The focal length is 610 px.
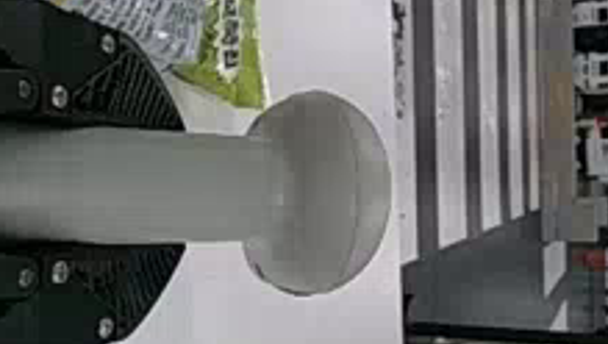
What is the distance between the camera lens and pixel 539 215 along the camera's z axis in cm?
613.2

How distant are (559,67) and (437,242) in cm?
458.9

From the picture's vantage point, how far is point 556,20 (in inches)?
265.41

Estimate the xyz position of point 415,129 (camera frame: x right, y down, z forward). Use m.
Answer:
(0.539, -0.206, 2.862)

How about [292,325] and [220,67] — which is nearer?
[220,67]

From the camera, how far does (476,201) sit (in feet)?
12.611

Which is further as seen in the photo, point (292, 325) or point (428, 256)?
point (428, 256)

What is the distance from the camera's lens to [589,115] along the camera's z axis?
8.822 m

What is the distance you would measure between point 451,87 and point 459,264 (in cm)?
104.4

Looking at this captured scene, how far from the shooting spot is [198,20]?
0.967 ft

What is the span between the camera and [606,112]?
8.969m

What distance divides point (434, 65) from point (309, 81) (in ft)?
9.088

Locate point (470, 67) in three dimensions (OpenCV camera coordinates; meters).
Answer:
(1.064, -0.663, 3.753)

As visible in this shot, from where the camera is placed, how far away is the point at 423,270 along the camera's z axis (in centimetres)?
293.5

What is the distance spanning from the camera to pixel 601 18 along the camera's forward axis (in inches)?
325.85

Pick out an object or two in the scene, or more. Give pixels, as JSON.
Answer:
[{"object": "scanner handle", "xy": [93, 184]}]

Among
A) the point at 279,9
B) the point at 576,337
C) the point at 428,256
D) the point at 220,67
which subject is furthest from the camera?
the point at 428,256

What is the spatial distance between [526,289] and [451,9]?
3.031 metres
